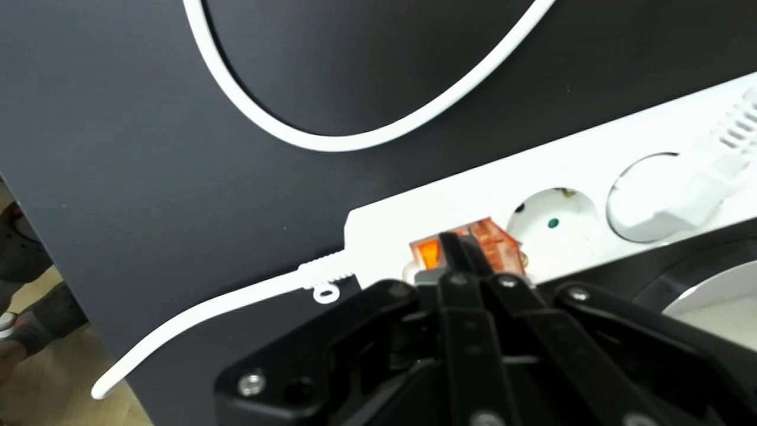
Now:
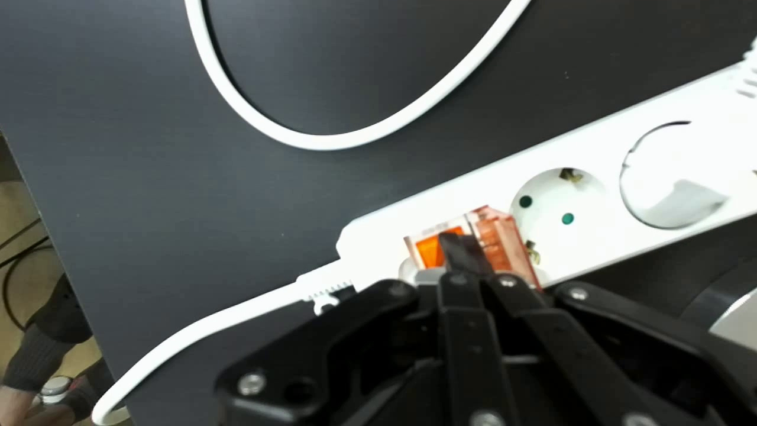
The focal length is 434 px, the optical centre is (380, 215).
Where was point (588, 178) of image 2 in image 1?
[580, 195]
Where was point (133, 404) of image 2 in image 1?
[134, 379]
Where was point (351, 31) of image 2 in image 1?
[362, 30]
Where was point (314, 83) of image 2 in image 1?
[322, 82]
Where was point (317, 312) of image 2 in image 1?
[316, 299]
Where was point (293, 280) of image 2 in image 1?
[295, 268]
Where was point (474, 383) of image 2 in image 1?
on the gripper
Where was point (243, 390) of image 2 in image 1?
on the gripper
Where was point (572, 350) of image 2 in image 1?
on the gripper
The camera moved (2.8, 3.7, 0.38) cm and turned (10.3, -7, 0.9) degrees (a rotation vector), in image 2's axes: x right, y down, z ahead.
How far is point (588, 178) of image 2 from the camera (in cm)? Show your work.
Match in image 1: (580, 195)
Lens distortion: small
With the camera's turn undone = (580, 195) rotated by (-10.3, 7, -0.9) degrees = (651, 271)
Shift in y = 271 − 178 = 93 px
Pixels from centre = 271 − 215 = 56 px
Depth = (focal length × move down − pixels from centre × move ahead) ÷ shift = (434 × 3.7 − 56 × 0.38) ÷ 93 = (1605.8 − 21.28) ÷ 93 = 1584.52 ÷ 93 = 17.0 cm
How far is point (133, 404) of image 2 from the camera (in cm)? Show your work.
Match in image 1: (134, 379)
Lens distortion: small
With the camera's turn undone = (134, 379) rotated by (-10.3, 7, -0.9) degrees = (185, 466)
Shift in y = 466 − 404 = 62 px
Pixels from centre = 466 − 215 = 251 px
Depth = (focal length × move down − pixels from centre × move ahead) ÷ shift = (434 × 3.7 − 251 × 0.38) ÷ 62 = (1605.8 − 95.38) ÷ 62 = 1510.42 ÷ 62 = 24.4 cm
